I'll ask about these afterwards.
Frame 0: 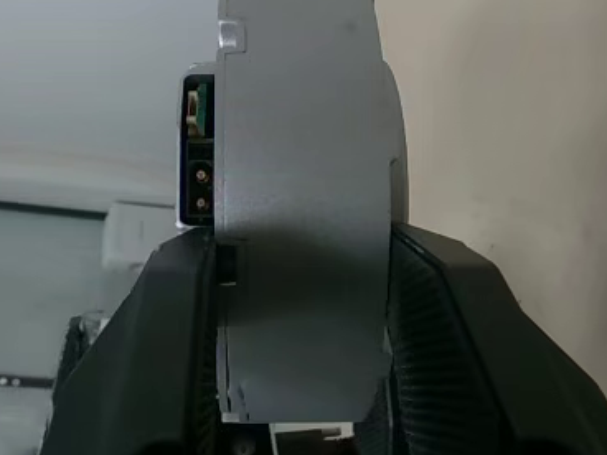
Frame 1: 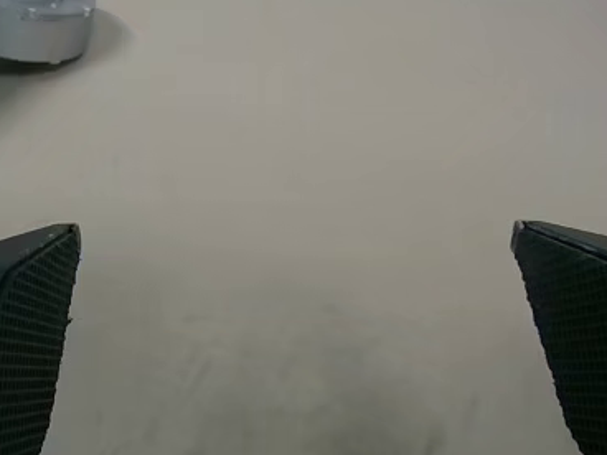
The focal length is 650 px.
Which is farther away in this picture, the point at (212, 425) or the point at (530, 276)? the point at (212, 425)
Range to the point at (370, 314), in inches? 7.5 inches
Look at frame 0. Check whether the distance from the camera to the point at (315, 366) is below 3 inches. no
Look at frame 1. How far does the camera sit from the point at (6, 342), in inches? 2.8 inches
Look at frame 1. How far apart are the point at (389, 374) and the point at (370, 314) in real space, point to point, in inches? 0.8 inches
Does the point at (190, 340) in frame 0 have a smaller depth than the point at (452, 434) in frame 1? yes
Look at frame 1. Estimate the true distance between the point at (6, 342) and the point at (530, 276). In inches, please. 3.0 inches
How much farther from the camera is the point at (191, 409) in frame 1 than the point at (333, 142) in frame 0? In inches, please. 3.1 inches
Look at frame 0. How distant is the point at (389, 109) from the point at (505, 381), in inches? 1.7 inches
